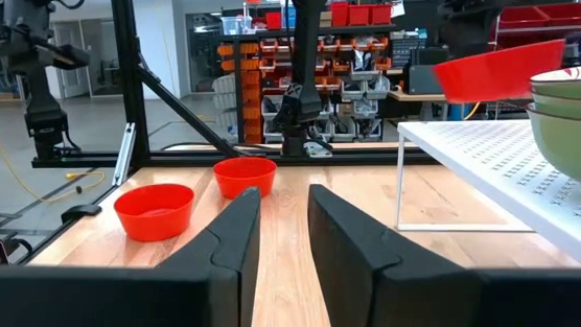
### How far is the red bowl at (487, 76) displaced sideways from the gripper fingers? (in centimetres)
Best guess: 23.6 centimetres right.

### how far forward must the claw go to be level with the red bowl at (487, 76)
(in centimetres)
About 25.0 centimetres along the axis.

